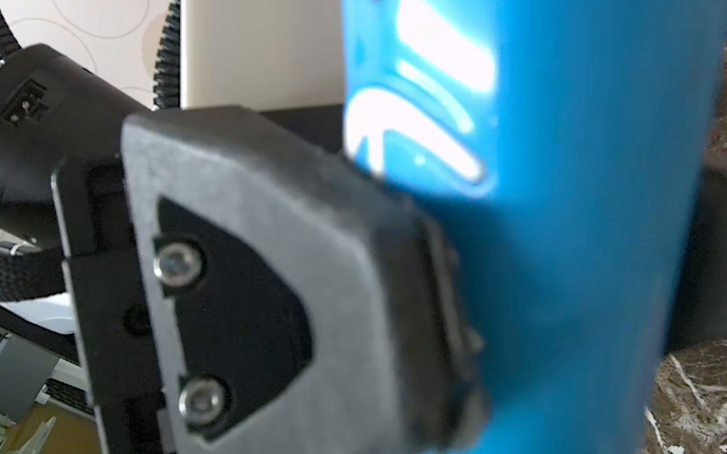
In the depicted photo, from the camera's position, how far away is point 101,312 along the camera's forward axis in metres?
0.113

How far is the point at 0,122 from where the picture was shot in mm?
166

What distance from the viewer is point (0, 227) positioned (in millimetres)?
169

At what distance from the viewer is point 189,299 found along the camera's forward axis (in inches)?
3.61

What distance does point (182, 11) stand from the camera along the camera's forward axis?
12.1 centimetres

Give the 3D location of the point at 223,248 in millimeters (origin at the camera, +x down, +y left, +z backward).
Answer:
(3, 23, -92)

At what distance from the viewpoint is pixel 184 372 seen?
9.2cm

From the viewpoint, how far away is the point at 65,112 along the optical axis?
176 millimetres

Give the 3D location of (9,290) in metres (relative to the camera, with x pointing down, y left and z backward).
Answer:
(0.018, 0.108, -0.177)

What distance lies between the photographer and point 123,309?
0.113 meters

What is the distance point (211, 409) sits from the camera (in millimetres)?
92
